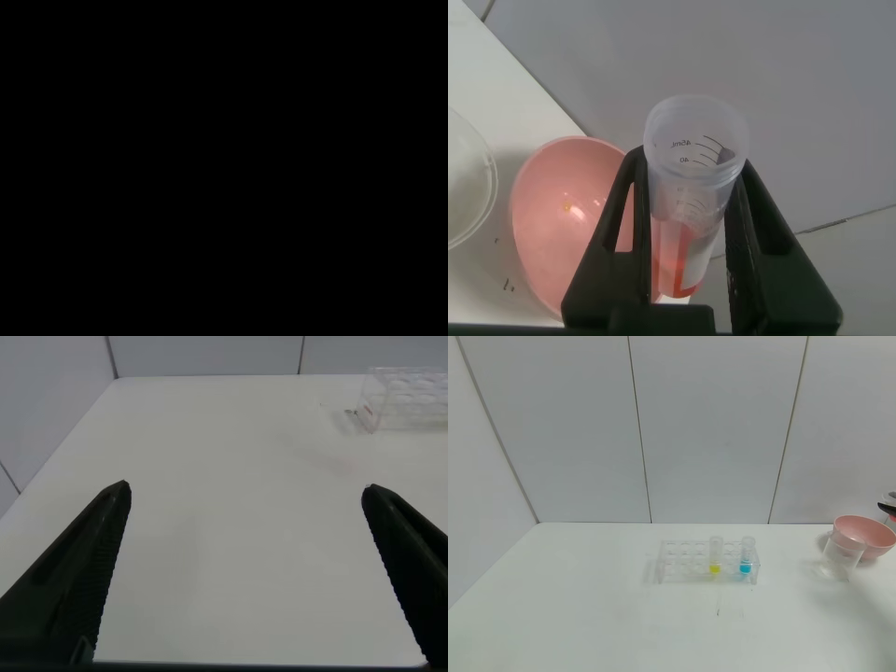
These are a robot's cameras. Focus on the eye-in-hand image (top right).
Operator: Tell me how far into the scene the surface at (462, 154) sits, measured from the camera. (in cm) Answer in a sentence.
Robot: From where the picture was taken, the surface at (462, 154) is about 24.0 cm away.
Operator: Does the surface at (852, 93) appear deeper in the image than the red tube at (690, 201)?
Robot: yep
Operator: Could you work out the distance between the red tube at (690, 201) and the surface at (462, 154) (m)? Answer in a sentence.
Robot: Between the red tube at (690, 201) and the surface at (462, 154), the distance is 0.226 m.
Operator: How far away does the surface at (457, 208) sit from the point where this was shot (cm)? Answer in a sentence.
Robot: The distance from the camera to the surface at (457, 208) is 22.0 cm.
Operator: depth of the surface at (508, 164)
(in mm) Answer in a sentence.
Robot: Seen from the camera, the surface at (508, 164) lies at a depth of 266 mm.
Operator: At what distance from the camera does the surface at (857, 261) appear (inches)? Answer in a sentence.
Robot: The estimated depth of the surface at (857, 261) from the camera is 14.4 in.
